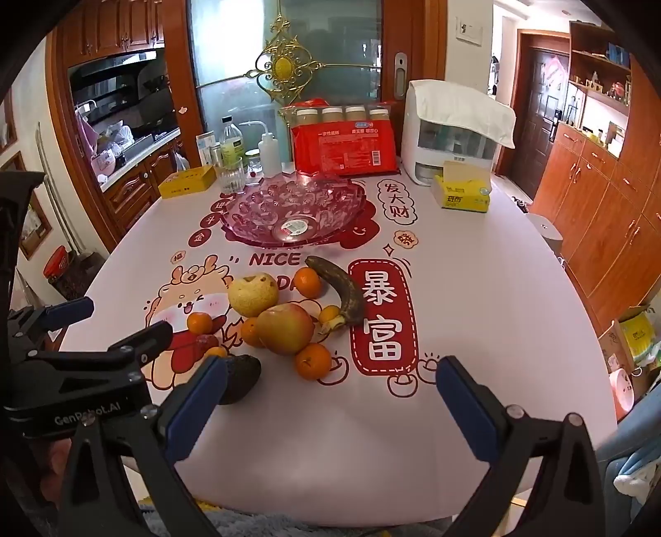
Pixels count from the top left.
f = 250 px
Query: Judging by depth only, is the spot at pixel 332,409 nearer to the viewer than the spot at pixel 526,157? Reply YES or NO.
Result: YES.
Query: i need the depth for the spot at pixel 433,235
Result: Around 48.3 cm.
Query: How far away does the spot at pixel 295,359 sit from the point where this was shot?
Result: Around 28.9 cm.
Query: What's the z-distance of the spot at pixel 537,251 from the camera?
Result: Around 45.7 cm.
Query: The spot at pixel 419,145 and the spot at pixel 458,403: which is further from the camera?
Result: The spot at pixel 419,145.
